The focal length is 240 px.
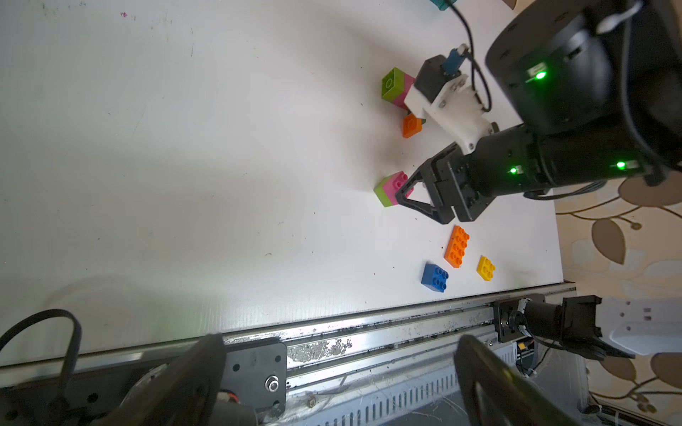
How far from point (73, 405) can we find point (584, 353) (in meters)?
0.640

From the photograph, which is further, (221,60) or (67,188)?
(221,60)

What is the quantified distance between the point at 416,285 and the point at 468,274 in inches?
5.22

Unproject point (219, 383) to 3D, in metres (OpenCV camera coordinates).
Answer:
(-0.047, 0.063, 0.093)

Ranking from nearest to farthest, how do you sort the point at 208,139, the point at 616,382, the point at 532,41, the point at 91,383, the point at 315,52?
the point at 532,41 → the point at 91,383 → the point at 208,139 → the point at 315,52 → the point at 616,382

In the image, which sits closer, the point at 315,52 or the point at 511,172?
the point at 511,172

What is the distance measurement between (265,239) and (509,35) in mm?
273

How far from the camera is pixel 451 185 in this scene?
240 mm

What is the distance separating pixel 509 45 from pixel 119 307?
0.363m

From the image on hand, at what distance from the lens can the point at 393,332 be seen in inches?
13.04

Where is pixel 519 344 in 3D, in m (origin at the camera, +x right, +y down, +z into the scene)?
(0.360, 0.246, 0.471)

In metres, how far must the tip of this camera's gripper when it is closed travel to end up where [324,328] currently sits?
0.206

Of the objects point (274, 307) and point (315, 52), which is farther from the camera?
point (315, 52)

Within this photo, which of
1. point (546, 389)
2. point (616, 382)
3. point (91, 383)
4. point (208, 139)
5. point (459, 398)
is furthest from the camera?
point (616, 382)

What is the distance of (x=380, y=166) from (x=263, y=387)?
293 millimetres

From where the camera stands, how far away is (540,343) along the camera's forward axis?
1.508 feet

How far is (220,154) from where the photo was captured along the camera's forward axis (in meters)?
0.253

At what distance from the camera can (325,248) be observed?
0.299 m

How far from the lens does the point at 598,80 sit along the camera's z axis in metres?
0.145

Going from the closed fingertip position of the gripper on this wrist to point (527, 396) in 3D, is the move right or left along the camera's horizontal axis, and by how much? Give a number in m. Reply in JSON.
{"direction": "right", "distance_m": 0.050}

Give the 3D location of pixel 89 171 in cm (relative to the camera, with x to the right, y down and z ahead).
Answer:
(-21.2, -3.3, 20.1)

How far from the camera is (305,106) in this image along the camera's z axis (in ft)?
1.011

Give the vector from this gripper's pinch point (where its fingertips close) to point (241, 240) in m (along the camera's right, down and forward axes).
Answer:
(-0.104, -0.023, 0.157)

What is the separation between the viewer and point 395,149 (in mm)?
377

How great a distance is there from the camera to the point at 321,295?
0.290 metres

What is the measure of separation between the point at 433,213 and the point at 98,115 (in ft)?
1.110

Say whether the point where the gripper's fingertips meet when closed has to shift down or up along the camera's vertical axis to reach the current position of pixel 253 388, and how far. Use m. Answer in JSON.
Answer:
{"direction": "down", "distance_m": 0.110}
